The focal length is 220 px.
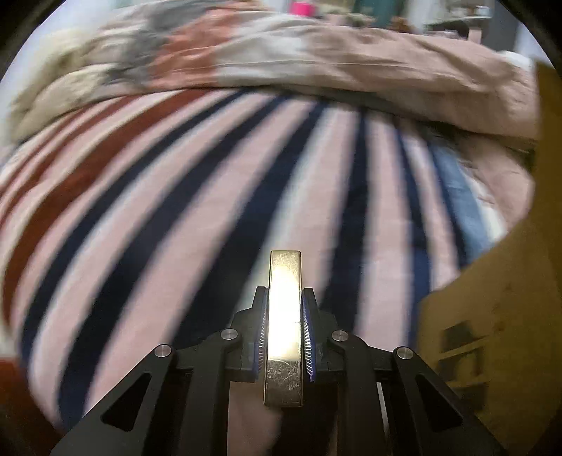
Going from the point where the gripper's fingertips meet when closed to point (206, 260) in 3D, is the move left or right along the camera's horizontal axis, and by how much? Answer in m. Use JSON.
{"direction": "left", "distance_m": 0.052}

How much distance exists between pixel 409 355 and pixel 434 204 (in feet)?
0.711

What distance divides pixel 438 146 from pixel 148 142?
49.3 centimetres

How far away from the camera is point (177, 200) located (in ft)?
0.546

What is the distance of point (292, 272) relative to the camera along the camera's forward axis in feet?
0.394

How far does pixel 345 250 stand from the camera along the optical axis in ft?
0.520

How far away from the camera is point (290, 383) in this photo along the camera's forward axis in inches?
3.28

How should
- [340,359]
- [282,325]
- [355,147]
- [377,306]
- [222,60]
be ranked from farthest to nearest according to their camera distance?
1. [222,60]
2. [355,147]
3. [377,306]
4. [282,325]
5. [340,359]

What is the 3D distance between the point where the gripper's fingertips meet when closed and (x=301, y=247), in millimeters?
43

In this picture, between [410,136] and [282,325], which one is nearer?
[282,325]

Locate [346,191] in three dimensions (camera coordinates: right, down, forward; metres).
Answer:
(0.063, -0.046, 0.195)

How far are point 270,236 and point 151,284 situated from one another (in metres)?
0.092

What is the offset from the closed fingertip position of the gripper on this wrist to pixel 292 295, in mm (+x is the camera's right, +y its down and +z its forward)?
(5, -7, -18)

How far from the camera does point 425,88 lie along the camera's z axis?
0.733ft

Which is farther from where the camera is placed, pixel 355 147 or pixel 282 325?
pixel 355 147

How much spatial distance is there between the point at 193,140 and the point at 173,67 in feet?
0.818

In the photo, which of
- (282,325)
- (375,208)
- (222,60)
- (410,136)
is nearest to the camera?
(282,325)

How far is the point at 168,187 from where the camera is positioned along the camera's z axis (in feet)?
0.571

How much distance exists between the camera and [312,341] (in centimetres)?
7.8

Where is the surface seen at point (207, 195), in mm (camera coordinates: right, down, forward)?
(-61, -37, 172)

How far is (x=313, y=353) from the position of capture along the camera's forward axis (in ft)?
0.236

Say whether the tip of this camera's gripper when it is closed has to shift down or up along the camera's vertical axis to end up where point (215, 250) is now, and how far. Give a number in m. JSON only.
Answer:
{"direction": "up", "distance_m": 0.029}

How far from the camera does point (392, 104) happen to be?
31.4cm

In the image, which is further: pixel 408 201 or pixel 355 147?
pixel 355 147

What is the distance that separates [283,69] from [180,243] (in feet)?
1.047

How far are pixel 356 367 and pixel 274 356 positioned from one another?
42 mm

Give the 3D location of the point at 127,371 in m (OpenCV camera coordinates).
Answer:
(-0.095, 0.082, 0.090)
